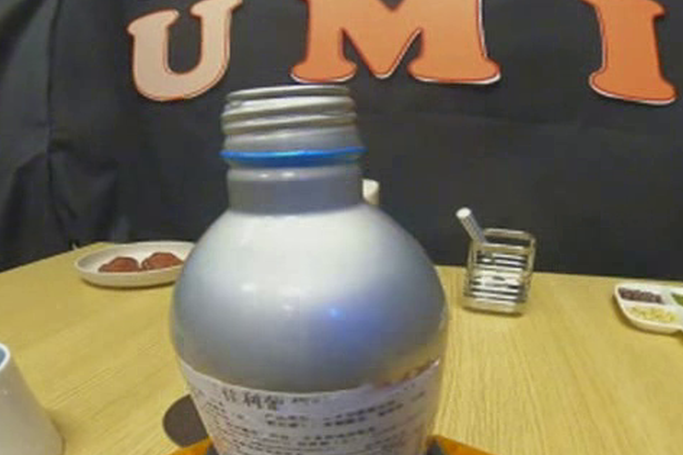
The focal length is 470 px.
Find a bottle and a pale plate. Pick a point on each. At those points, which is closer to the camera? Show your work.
Bottle: at (308, 300), depth ≈ 9.1 cm
Pale plate: at (148, 278), depth ≈ 66.5 cm
Compare the depths: 9.1 < 66.5
Answer: bottle
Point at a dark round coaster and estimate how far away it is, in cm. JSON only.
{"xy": [187, 431], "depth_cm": 32.9}
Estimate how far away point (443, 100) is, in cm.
77.0
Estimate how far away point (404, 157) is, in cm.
83.6
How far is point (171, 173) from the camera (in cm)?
101.9
